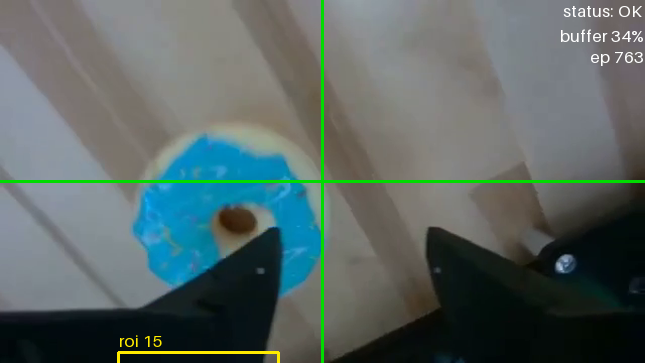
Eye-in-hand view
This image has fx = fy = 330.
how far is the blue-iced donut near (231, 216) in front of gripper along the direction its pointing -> 0.026 meters
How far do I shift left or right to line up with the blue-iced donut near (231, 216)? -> left: 0.049 meters
